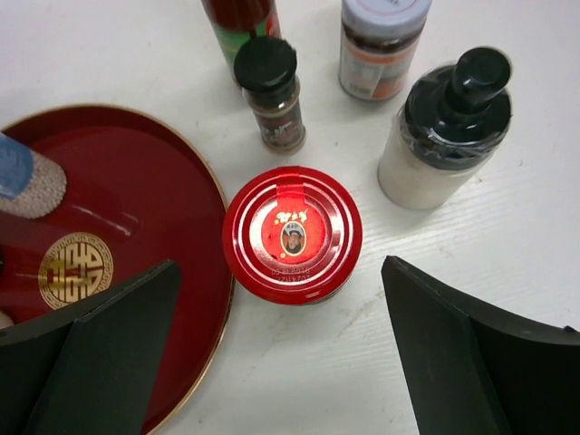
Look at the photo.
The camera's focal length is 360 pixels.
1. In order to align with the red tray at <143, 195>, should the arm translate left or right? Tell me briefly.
Should be left.
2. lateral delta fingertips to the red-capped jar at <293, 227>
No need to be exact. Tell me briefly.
About 6mm right, I think.
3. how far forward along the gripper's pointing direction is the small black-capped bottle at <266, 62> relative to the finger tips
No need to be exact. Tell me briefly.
137mm from the fingertips.
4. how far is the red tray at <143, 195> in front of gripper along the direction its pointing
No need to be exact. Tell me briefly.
Roughly 144mm ahead of the tips.
